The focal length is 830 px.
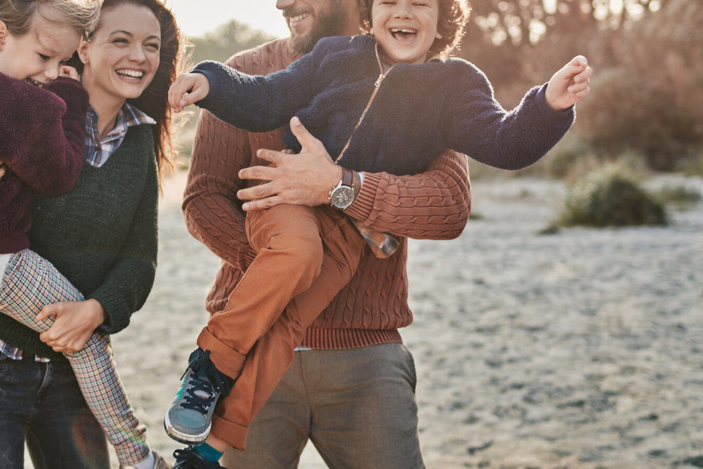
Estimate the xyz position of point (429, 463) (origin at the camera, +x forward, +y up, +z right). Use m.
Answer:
(5.43, -1.43, 0.48)

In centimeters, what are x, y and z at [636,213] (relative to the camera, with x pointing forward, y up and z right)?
(1306, 35, 431)

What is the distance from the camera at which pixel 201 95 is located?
2.42 metres

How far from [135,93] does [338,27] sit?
792 millimetres

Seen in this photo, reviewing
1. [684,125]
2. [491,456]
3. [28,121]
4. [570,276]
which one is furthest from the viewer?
[684,125]

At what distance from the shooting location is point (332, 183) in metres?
2.43

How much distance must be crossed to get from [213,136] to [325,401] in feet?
3.12

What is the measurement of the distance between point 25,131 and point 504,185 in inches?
727

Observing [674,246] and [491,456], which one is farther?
[674,246]

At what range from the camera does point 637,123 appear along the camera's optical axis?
18.4m

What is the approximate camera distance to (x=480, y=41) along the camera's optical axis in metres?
32.2

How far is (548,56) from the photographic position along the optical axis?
2404 centimetres

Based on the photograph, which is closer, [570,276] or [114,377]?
[114,377]

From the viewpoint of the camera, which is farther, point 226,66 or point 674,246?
point 674,246

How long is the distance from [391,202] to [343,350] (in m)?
0.50

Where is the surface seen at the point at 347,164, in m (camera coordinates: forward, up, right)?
(2.69, 0.23, -0.02)

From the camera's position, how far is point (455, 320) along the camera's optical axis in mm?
8755

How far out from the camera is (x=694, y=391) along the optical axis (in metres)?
6.42

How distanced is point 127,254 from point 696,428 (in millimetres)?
4418

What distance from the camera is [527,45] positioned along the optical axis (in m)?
31.0

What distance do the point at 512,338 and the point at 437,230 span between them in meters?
5.76

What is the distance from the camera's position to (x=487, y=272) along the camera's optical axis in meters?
10.9

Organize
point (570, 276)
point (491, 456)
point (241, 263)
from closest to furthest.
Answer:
1. point (241, 263)
2. point (491, 456)
3. point (570, 276)
